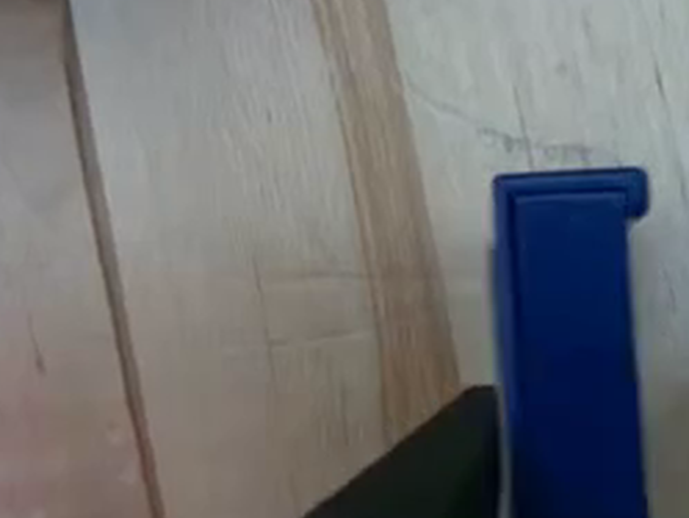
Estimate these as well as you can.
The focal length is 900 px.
Query: The spot at pixel (51,114) and the spot at pixel (554,461): which one is nearer to the camera? Answer in JSON.
Result: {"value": "spot at pixel (554,461)"}
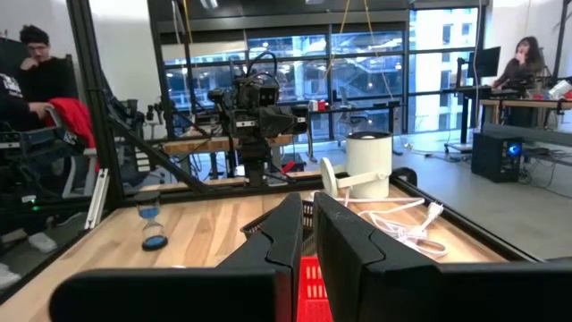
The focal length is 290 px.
Query: The spot at pixel (492,55) and the spot at pixel (500,190): which one is nearer to the camera? Answer in JSON.
Result: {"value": "spot at pixel (500,190)"}
